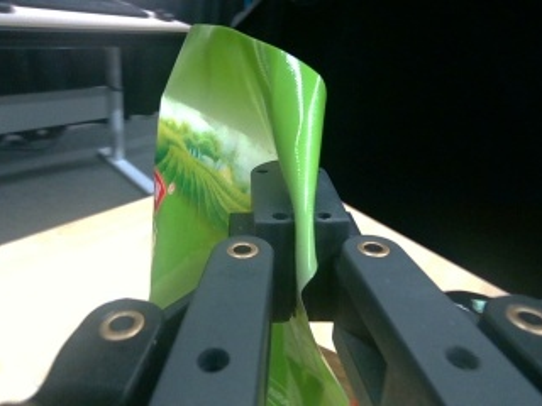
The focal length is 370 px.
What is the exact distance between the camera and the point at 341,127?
122.2cm

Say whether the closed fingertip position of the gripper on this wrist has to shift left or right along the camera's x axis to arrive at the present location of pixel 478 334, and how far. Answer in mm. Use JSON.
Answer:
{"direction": "right", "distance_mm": 29}

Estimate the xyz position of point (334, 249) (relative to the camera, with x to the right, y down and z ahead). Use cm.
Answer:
(1.5, 1.1, 8.6)

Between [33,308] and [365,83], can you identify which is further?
[365,83]

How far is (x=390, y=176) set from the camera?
1112 mm

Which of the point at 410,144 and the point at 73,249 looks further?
the point at 410,144

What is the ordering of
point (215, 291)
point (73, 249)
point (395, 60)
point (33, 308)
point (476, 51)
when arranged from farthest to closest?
point (395, 60), point (476, 51), point (73, 249), point (33, 308), point (215, 291)

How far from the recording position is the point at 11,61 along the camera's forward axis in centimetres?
160.9

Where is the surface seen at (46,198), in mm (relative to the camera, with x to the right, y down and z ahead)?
(-962, -18, 1541)

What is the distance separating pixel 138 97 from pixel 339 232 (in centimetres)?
238.3

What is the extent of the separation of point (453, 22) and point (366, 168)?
45.1cm

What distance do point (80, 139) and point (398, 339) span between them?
2.318 metres

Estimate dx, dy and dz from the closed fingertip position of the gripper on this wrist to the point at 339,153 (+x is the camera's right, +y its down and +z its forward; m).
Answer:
(0.228, -0.164, 1.140)

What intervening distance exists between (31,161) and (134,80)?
0.741m

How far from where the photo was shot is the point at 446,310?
0.195 feet

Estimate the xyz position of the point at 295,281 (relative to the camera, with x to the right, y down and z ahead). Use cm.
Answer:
(0.6, 1.9, 8.9)

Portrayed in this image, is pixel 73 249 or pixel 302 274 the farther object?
pixel 73 249

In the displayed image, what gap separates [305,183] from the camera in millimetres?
91

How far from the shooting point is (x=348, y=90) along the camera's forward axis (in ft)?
3.876

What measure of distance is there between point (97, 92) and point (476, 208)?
1618 millimetres

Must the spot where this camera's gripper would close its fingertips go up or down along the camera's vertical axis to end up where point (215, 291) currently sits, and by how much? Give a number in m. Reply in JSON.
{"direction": "down", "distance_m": 0.020}

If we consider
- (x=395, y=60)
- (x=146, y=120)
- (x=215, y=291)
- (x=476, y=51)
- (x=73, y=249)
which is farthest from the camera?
(x=146, y=120)

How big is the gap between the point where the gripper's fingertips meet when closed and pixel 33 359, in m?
0.311

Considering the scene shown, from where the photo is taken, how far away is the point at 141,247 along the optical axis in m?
0.445

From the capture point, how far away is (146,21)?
1.235 metres

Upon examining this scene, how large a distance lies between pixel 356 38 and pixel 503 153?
54.5cm

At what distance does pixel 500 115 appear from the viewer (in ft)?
2.803
